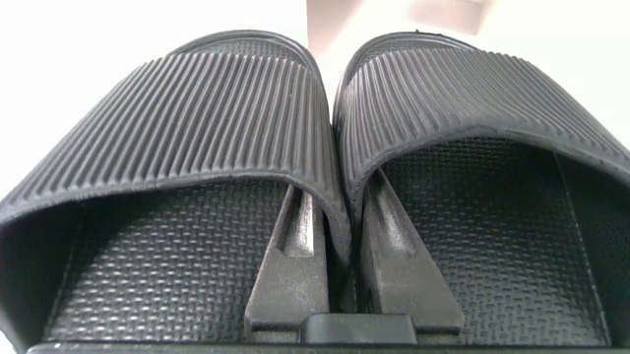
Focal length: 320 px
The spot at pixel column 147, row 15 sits 32.7 centimeters from the camera.
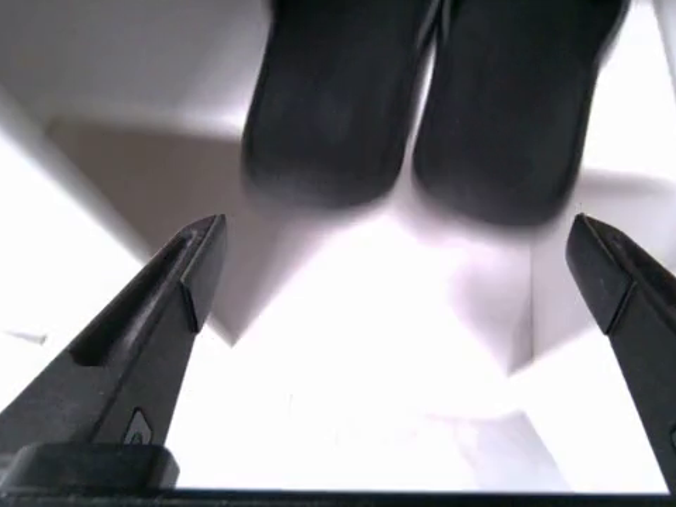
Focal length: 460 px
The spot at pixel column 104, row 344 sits 8.0 centimeters from the camera.
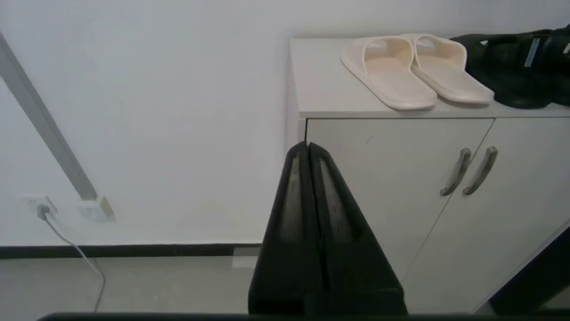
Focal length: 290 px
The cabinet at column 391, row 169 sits 38.5 centimeters from the camera.
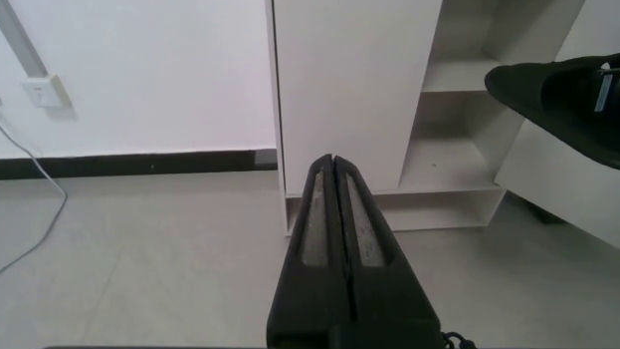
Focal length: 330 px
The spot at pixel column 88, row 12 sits 61.9 centimeters from the camera.
